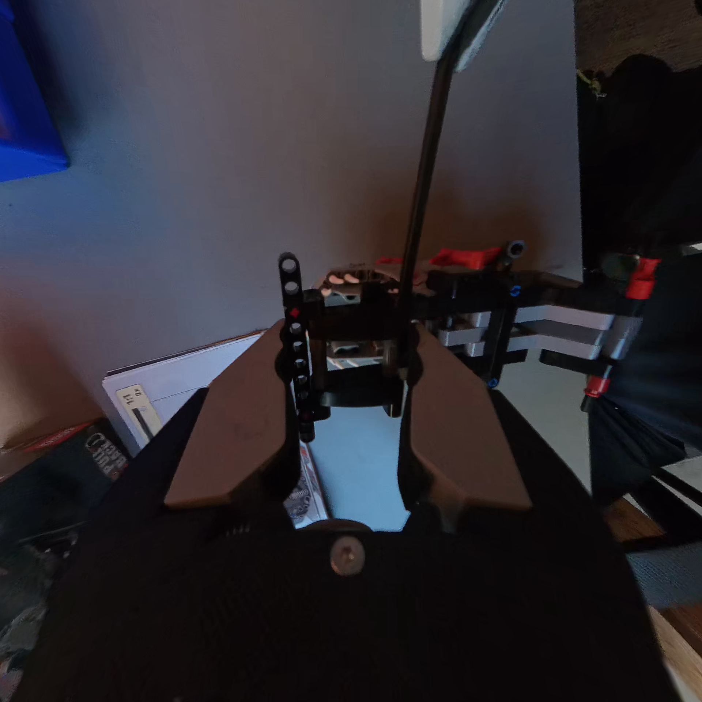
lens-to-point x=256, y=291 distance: 20.9 cm.
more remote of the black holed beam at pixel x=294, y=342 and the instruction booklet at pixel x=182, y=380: The instruction booklet.
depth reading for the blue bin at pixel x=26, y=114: 14.2 cm.
